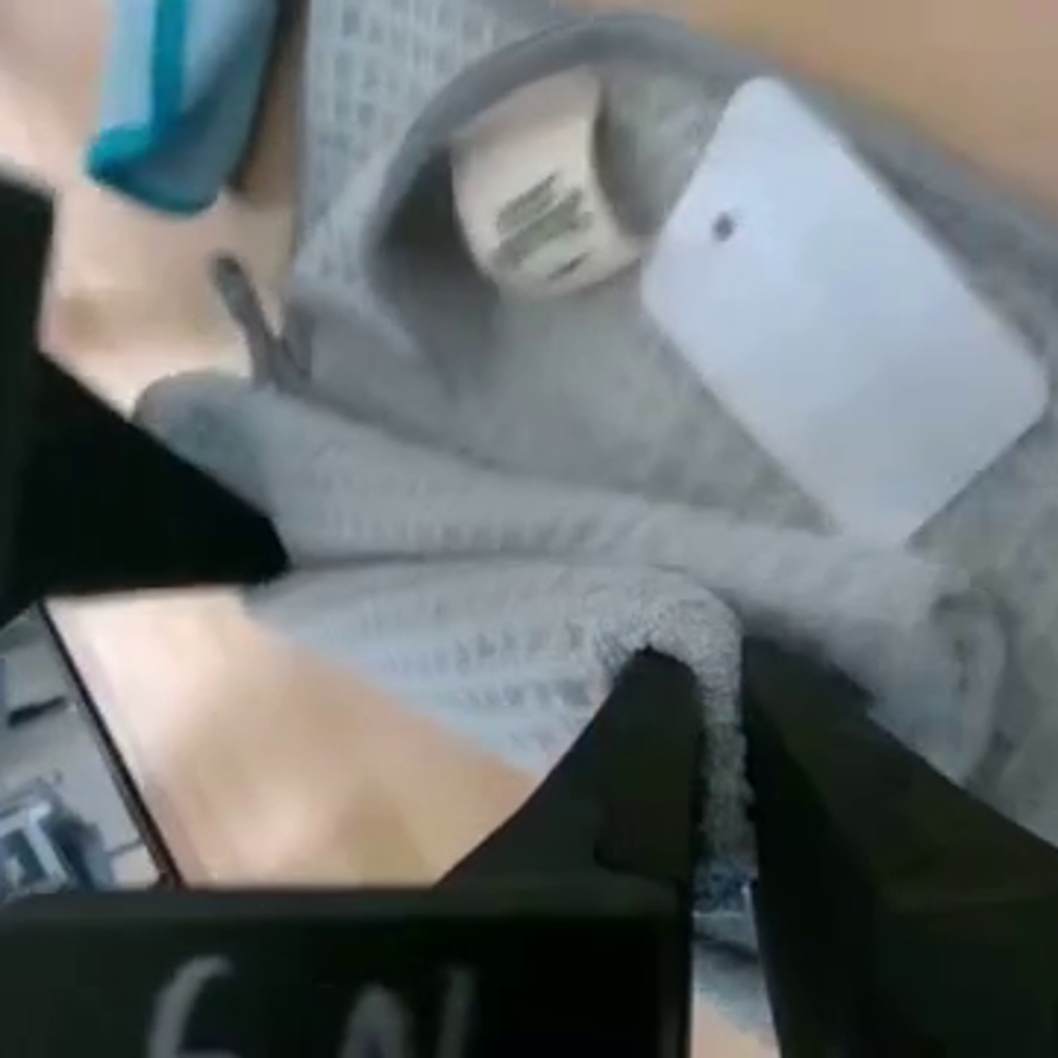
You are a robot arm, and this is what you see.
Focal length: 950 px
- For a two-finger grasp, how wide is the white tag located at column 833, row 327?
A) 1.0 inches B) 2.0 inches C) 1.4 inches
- C
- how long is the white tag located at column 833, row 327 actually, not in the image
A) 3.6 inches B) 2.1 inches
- B
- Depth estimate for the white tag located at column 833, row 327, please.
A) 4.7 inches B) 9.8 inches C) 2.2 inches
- A
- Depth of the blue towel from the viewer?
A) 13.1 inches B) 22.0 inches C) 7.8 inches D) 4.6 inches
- C
